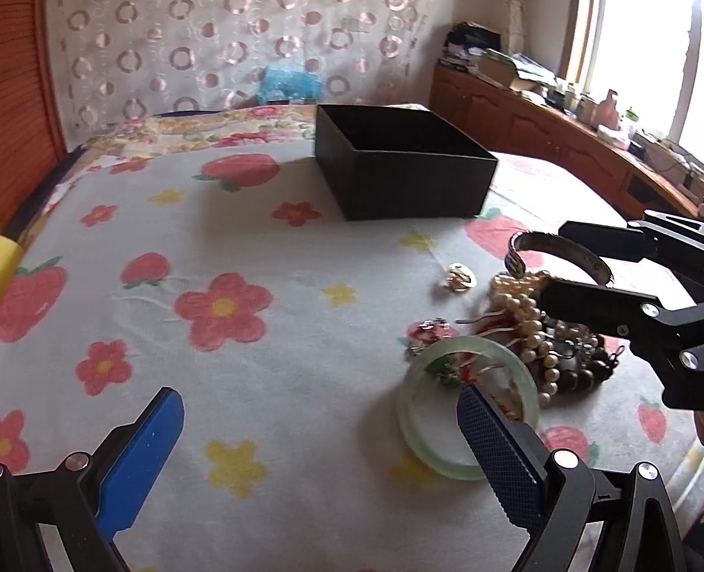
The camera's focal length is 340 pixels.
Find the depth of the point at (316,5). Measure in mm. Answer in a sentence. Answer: In camera coordinates, the point at (316,5) has a depth of 1497 millimetres.
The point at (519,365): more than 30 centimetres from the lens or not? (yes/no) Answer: No
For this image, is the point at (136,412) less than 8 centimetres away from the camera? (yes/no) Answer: No
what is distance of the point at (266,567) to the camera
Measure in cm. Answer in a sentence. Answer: In camera coordinates, the point at (266,567) has a depth of 9.2 centimetres.
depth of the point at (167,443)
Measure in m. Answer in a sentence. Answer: From the viewpoint of this photo, the point at (167,443) is 0.088 metres away.
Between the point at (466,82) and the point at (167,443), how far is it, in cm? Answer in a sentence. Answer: The segment joining the point at (167,443) and the point at (466,82) has a length of 222.3 centimetres.
